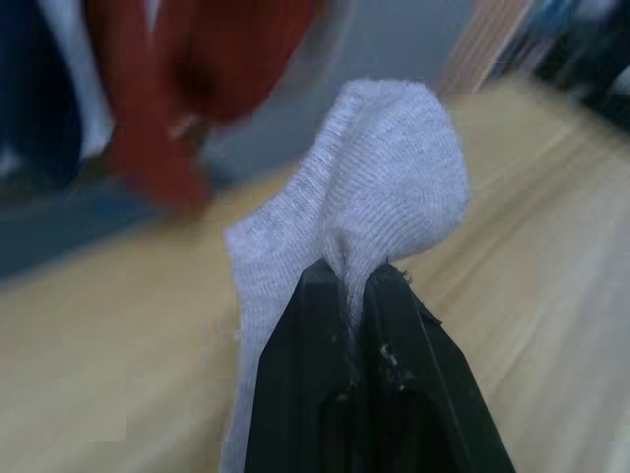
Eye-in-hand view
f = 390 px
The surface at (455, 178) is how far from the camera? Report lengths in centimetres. 10 centimetres
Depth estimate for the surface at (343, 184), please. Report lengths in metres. 0.09 metres
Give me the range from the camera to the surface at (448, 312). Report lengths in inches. 8 inches
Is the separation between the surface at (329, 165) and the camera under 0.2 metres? yes
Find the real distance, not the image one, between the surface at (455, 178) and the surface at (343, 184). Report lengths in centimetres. 3 centimetres
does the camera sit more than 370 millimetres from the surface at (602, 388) no
